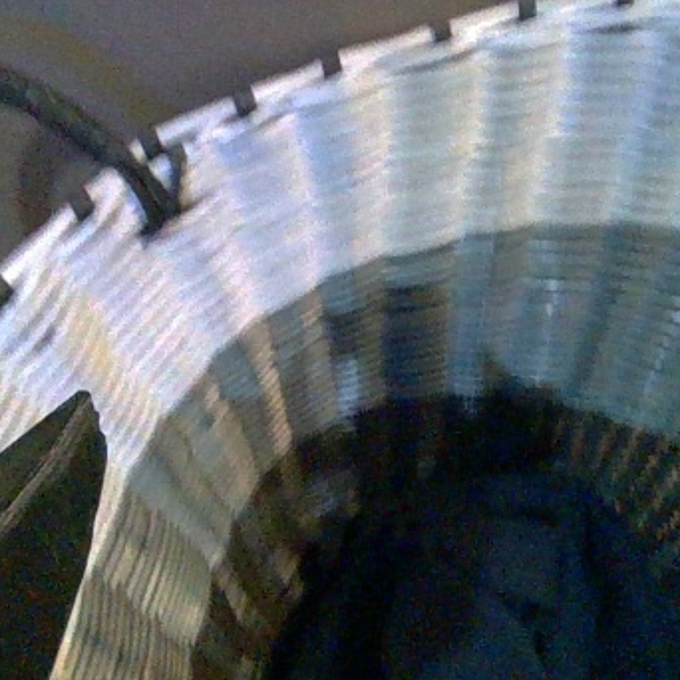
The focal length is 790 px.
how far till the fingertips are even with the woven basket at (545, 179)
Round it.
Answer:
0.24 m.
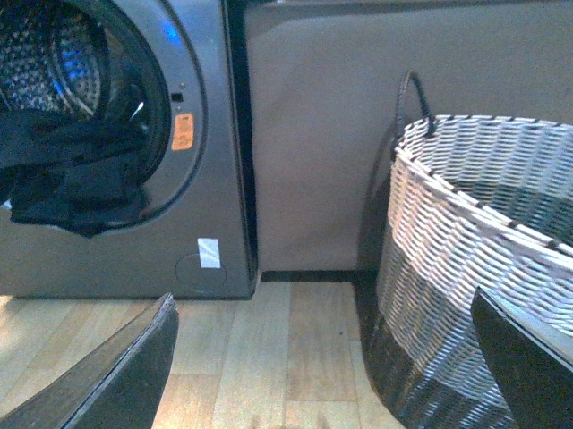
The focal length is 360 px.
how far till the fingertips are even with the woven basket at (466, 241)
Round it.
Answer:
0.22 m.
